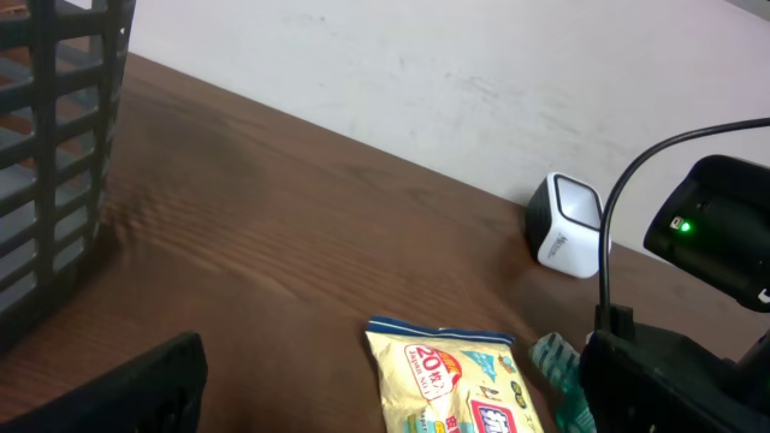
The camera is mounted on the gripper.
Q1. Give the end-effector-frame move to the bottle at 555,356, all three parts. (Unit: cm) Round it.
A1. right 14, down 17, forward 17

Q2. In the end effector frame, what up/down move lines me up with the yellow snack bag at 452,390? (Unit: cm) Round it.
A2. down 14

Q3. What's the forward offset of the yellow snack bag at 452,390 from the fingertips along the tool axis? (Unit: cm) Round it. Digits only.
A3. 11

Q4. how far left or right do the fingers have to go to be in line with the yellow snack bag at 452,390
(Unit: cm) Round it.
A4. right 4

